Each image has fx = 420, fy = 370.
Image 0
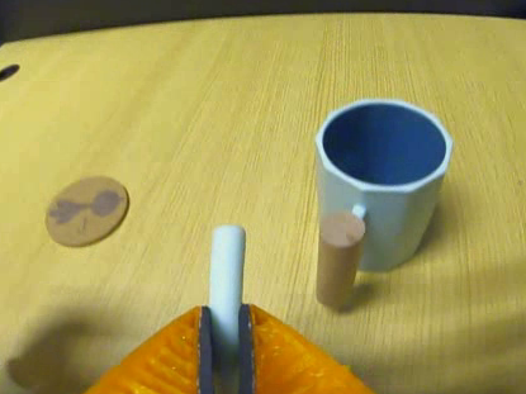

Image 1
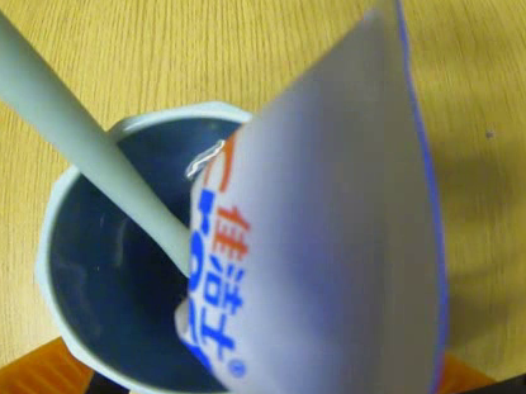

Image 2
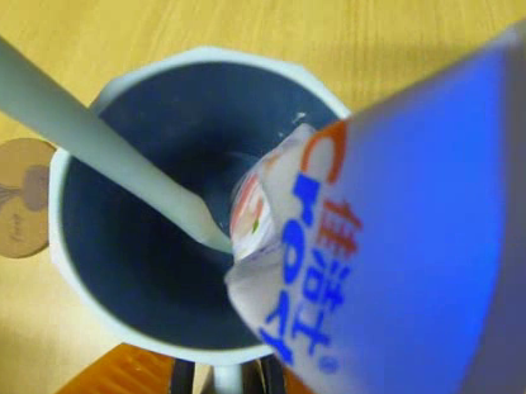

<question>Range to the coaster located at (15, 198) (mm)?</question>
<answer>215</answer>
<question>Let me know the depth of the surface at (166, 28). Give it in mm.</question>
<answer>233</answer>
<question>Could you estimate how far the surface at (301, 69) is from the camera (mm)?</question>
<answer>94</answer>
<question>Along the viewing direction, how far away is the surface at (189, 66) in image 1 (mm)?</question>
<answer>201</answer>
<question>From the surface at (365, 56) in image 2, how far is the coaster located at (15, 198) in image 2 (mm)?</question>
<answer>232</answer>
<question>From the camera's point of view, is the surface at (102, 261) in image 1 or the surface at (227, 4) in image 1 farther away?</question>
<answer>surface at (227, 4) in image 1</answer>
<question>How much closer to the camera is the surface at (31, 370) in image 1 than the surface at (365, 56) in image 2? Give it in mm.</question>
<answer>125</answer>
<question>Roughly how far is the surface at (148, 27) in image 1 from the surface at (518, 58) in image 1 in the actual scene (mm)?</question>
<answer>221</answer>
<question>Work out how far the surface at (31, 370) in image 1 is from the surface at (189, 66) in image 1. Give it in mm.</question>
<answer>176</answer>
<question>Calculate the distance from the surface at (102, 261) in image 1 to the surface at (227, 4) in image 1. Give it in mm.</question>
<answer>179</answer>
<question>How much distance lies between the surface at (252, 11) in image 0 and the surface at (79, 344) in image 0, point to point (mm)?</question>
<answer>549</answer>
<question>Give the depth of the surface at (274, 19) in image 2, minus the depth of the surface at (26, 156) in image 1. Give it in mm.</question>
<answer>33</answer>
